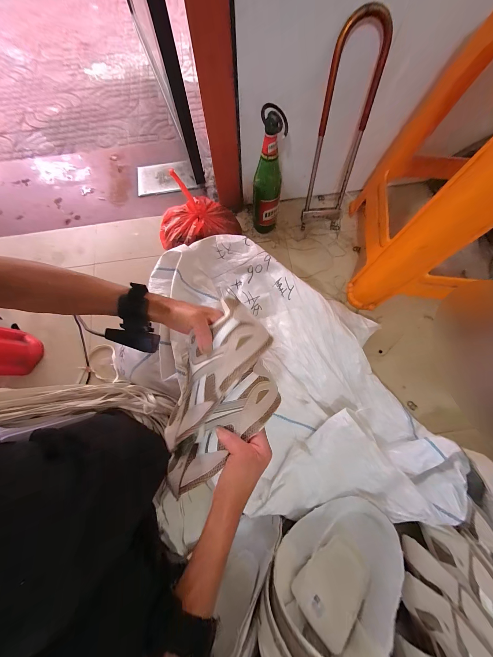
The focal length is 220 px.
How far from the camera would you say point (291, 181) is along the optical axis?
69.5 cm

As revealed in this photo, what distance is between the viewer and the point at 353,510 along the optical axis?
456 millimetres

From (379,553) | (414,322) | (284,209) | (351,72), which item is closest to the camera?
(379,553)

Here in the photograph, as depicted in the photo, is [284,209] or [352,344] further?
[284,209]

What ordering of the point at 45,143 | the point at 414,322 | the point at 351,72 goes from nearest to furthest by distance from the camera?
the point at 351,72 → the point at 414,322 → the point at 45,143

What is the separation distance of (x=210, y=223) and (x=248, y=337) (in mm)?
426

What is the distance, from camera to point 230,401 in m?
0.30

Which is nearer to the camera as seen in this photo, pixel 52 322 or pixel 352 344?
pixel 352 344

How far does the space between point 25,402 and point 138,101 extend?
3.731ft

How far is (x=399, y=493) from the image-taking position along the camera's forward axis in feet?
1.50

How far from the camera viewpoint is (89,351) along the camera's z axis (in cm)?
58.8

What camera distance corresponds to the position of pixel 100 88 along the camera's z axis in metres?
0.85

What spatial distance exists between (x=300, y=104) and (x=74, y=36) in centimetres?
116.2

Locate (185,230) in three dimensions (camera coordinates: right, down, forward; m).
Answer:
(-0.158, -0.254, 0.575)

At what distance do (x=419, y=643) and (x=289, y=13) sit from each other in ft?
3.52

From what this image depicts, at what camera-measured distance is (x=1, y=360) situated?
0.52 m

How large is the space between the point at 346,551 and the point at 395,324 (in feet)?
1.69

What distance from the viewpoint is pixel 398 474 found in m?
0.46

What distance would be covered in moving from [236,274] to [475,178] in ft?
1.40

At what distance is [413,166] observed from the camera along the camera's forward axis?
0.57m

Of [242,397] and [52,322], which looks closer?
[242,397]

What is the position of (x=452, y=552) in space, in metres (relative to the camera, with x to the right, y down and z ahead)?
(0.371, 0.402, 0.397)

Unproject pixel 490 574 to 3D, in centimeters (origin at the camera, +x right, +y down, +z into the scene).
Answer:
(40.8, 41.2, 37.0)
